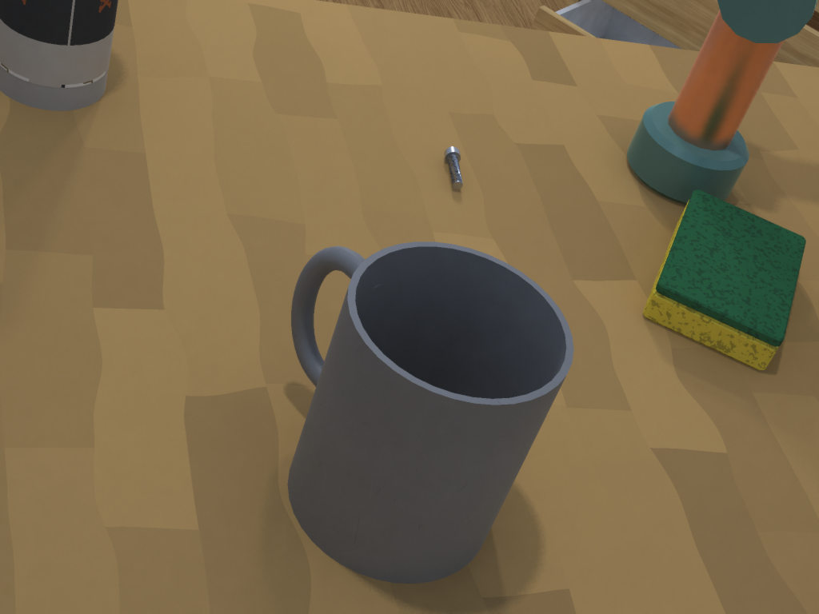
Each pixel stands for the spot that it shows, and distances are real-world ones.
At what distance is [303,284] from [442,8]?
2308 mm

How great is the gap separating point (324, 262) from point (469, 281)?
6.0 centimetres

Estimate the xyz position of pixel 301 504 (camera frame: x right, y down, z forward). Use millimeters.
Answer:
(-44, 81, 525)

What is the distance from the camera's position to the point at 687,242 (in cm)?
71.9

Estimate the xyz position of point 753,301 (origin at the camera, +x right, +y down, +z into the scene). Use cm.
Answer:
(18.5, -0.3, 69.4)

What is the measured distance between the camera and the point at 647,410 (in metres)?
0.642

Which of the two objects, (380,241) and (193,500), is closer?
(193,500)

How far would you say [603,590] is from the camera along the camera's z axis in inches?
21.54

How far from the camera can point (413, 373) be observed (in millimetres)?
562

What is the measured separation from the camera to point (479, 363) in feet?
1.797

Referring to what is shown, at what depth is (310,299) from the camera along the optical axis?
0.547m

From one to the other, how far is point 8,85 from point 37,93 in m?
0.017

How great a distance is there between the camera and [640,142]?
0.796 meters

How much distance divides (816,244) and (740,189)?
60mm

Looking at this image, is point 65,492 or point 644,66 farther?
point 644,66

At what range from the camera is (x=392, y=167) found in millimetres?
740
